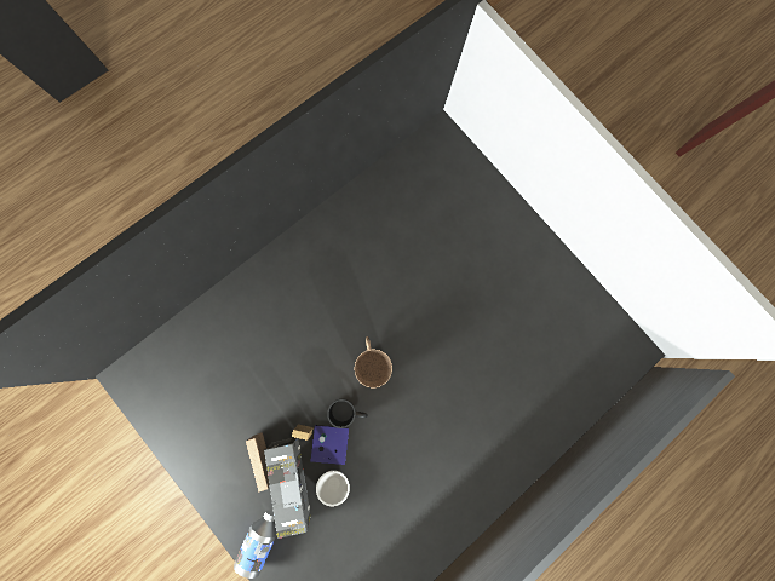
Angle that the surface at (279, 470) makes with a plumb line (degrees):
90 deg
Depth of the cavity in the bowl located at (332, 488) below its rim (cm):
4 cm
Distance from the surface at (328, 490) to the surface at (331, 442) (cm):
12 cm
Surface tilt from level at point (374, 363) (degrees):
0 deg
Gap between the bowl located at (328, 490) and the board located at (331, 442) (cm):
2 cm
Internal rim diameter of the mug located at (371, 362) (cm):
9 cm
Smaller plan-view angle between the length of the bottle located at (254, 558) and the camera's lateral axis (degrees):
67 deg
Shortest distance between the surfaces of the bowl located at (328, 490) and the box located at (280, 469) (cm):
3 cm
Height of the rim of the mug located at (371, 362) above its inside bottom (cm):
10 cm
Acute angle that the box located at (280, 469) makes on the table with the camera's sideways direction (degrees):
79 deg
